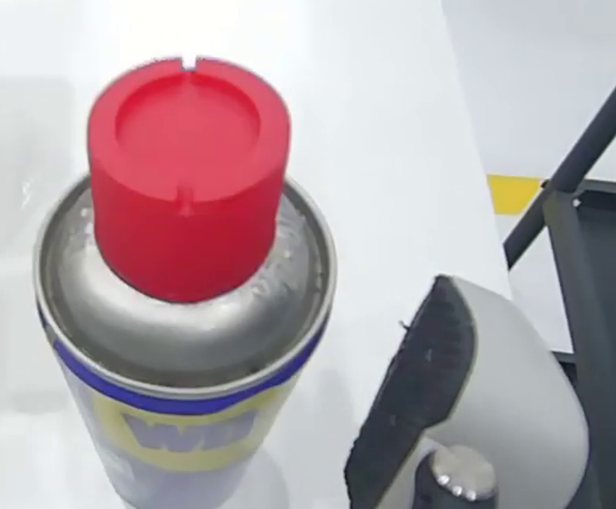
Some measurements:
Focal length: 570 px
Question: From where this photo was taken, how far away is the spot at x=434, y=29 in inches?
Answer: 16.8 inches

Question: depth from camera for the spot at x=151, y=249
Use inches.
Answer: 3.7 inches

Question: Estimate the extra distance from the camera to the spot at x=46, y=442 compared with the spot at x=211, y=472. Use inches.
Answer: 2.9 inches

